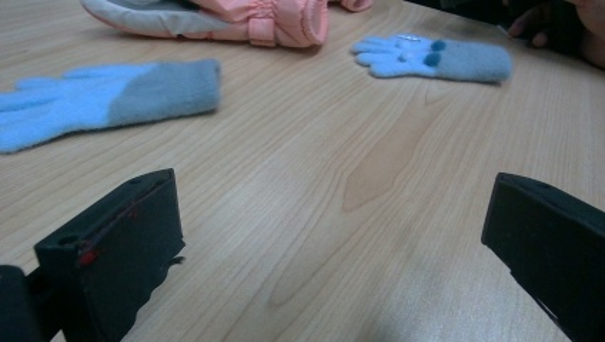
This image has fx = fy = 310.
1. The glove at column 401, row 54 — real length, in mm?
Approximately 128 millimeters
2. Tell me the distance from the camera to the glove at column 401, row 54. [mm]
Approximately 273 millimeters
